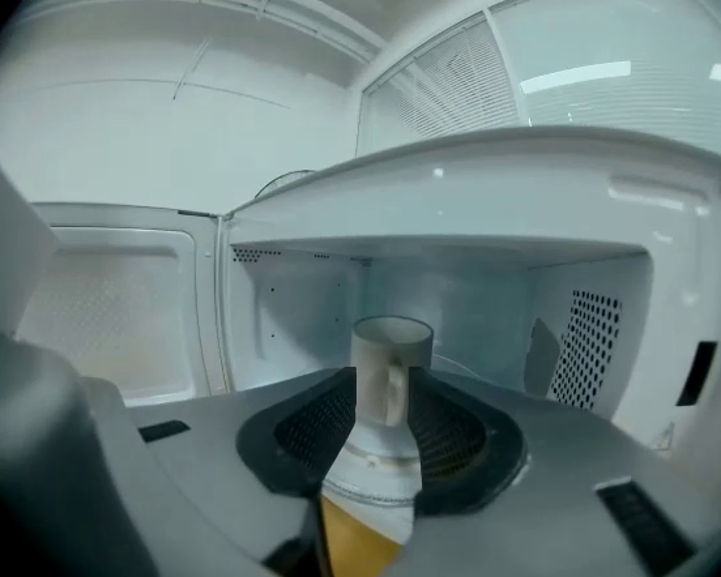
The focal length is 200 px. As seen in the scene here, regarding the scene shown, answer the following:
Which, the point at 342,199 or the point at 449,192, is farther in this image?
the point at 342,199

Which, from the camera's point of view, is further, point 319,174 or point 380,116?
point 380,116

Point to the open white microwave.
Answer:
[589, 330]

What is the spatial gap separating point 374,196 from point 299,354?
27.8 cm

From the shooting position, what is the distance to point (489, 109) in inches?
19.77

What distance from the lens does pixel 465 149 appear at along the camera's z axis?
4.8 centimetres

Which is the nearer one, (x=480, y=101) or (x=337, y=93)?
(x=480, y=101)

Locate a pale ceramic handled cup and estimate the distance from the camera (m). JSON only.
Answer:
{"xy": [391, 364], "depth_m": 0.147}

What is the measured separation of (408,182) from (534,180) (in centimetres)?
4.1

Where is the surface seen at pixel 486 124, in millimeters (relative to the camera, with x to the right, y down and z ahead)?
(483, -640, 527)

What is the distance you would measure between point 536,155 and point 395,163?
1.88 inches

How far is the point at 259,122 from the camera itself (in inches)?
42.07

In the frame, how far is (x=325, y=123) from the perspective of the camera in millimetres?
1299

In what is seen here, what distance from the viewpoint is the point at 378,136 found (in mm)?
1052

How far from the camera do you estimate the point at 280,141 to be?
1.169 metres

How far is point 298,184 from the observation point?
0.098m

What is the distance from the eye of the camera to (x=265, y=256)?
0.226 m

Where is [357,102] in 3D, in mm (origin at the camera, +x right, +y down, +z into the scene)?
(-64, -1484, 1199)
